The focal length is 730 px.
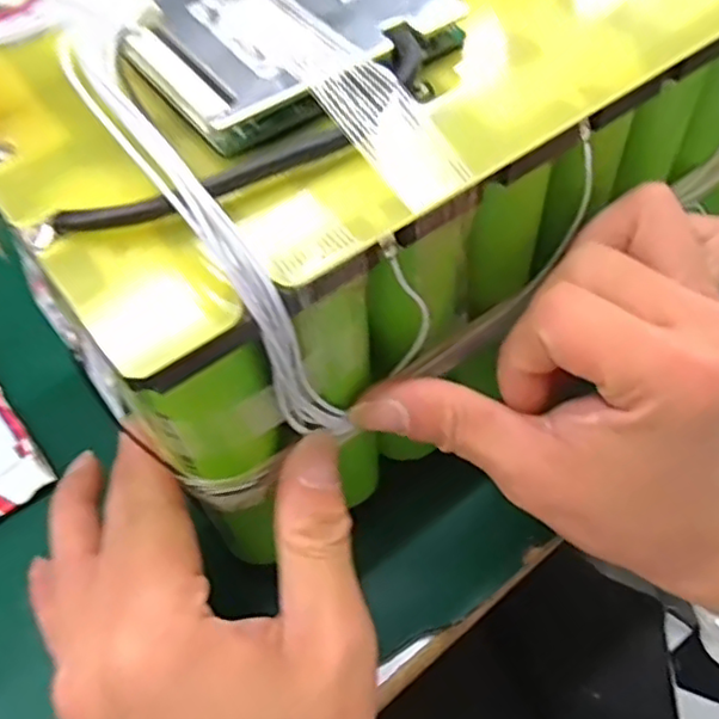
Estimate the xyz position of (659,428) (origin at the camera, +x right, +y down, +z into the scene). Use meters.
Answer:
(0.081, 0.019, 0.190)

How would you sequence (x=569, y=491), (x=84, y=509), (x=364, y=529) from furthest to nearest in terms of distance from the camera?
1. (x=364, y=529)
2. (x=84, y=509)
3. (x=569, y=491)

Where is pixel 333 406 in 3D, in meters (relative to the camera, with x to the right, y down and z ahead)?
(-0.007, 0.015, 0.217)

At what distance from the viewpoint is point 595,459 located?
0.204m

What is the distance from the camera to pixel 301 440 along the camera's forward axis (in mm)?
217

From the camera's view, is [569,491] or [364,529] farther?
[364,529]

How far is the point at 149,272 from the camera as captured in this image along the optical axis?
6.83 inches

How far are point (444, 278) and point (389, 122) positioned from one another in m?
0.044

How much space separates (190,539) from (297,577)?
0.034 metres

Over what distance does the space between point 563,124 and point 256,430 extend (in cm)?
11.8

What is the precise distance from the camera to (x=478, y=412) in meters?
0.215

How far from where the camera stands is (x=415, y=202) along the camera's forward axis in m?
0.181

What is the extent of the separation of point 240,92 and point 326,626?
14.2cm

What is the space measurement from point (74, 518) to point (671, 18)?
24.5 cm

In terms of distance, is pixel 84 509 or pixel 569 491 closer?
pixel 569 491

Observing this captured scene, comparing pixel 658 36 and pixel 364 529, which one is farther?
pixel 364 529

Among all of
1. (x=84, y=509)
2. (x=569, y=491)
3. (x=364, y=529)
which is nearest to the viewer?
(x=569, y=491)

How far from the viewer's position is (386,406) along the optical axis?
21.6 cm

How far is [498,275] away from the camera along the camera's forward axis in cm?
23.5

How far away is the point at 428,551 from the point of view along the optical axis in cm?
39.1

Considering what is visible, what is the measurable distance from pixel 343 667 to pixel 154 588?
0.056 m

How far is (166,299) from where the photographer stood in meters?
0.169

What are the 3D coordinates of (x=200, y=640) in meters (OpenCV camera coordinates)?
(-0.040, 0.073, 0.184)
